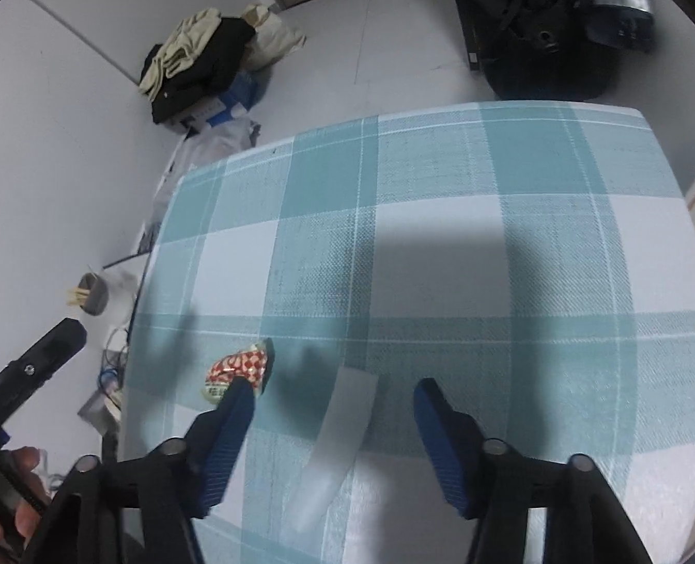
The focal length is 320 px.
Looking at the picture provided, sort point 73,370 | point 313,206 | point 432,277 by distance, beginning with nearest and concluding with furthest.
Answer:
point 432,277, point 313,206, point 73,370

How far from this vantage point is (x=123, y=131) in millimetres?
843

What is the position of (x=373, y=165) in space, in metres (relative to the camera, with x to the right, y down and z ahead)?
(0.018, -0.078, 0.203)

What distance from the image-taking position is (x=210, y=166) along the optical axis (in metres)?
0.283

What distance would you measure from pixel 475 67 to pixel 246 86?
0.885 meters

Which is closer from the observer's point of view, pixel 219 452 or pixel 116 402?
pixel 219 452

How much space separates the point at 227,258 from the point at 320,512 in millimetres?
184

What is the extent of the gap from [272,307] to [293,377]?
0.156ft

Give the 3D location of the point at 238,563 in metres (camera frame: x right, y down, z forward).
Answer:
(-0.071, 0.187, 0.141)

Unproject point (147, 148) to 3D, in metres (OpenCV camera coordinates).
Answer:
(-0.743, -0.517, 0.948)

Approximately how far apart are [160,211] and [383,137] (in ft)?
2.967

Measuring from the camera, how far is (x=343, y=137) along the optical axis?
0.730 feet

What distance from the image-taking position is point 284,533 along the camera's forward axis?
0.141 meters

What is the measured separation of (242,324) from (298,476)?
0.339 feet

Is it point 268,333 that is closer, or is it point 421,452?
point 421,452

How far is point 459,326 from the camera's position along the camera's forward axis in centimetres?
15.0

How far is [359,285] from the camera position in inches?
7.03

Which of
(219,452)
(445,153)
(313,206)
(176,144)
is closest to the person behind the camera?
(219,452)

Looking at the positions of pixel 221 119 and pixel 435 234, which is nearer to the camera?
pixel 435 234

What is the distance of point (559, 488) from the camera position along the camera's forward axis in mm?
55

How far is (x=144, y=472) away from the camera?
5.7 cm

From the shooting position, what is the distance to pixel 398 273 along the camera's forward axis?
0.172 metres

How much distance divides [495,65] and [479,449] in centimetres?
40.0
